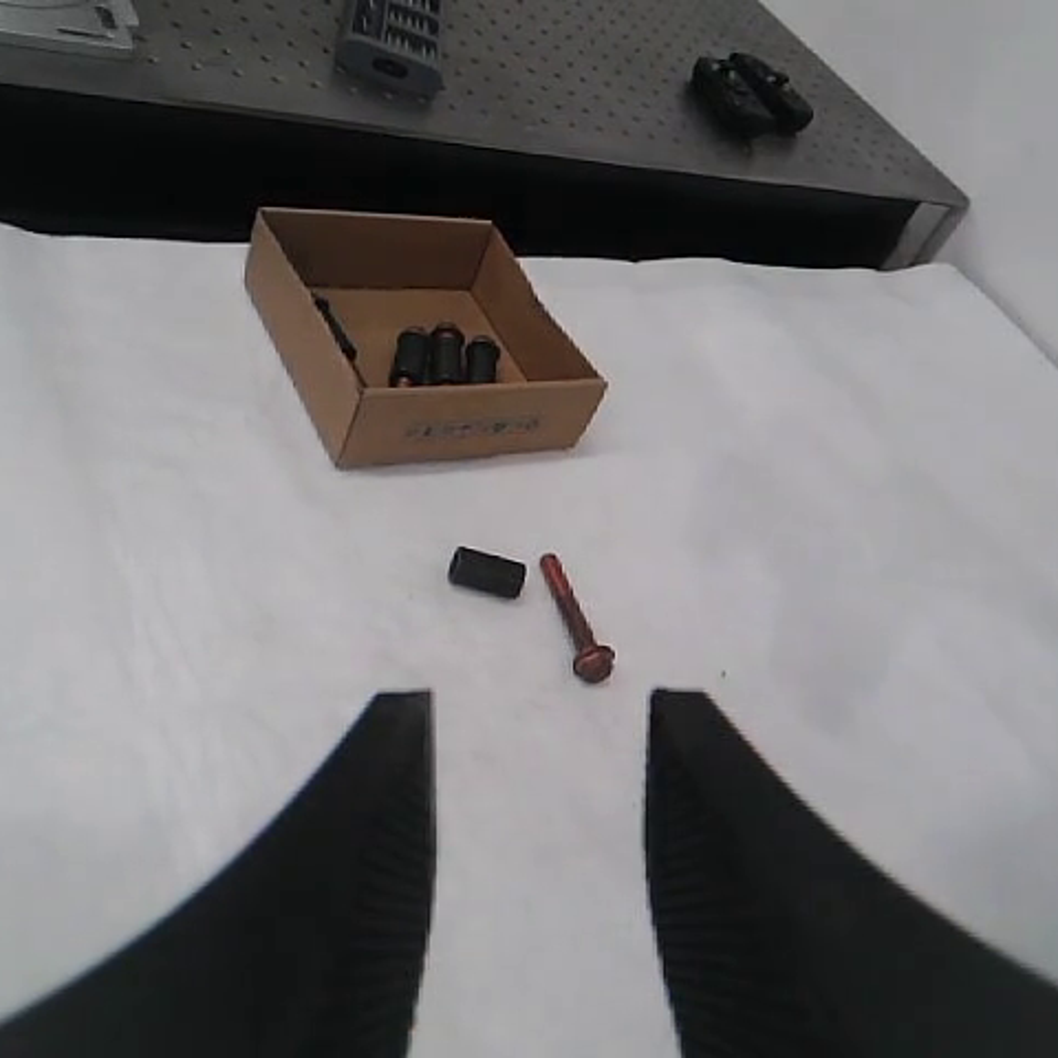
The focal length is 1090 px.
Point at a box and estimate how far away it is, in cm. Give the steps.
Position in the image: (474, 419)
Edges: (270, 338), (569, 338)
Size in the image = 569 - 270 = 299 px
Physical size ≈ 16.0 cm
Distance from the camera = focal length · physical size / size in the image = 1090 · 16.0 / 299 = 58.3 cm
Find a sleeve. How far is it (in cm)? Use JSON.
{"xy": [488, 574], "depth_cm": 49.6}
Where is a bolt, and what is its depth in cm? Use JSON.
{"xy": [569, 616], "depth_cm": 50.3}
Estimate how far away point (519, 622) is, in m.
0.498
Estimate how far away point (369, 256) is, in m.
0.614
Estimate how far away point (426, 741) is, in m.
0.107
